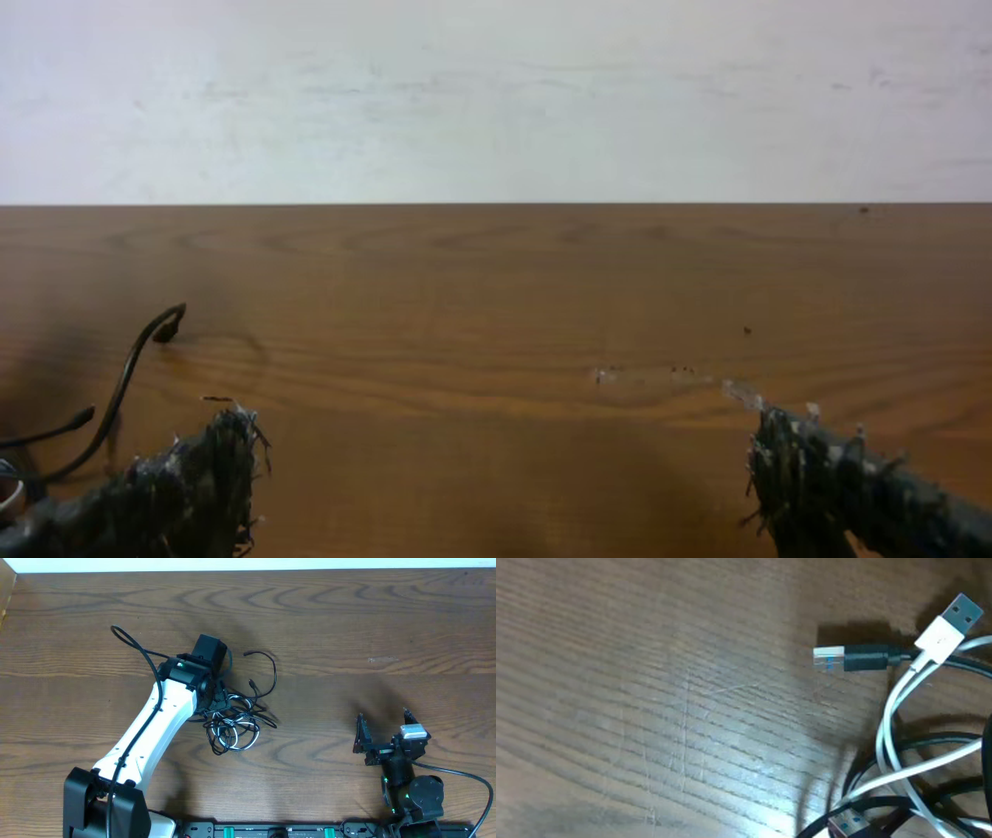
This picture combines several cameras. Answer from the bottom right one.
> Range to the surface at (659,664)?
About 19.8 cm
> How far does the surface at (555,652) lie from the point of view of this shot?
About 20.7 cm
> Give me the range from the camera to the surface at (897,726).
About 18.2 cm
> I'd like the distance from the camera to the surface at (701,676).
About 19.5 cm
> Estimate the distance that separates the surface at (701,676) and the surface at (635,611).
About 3.9 cm
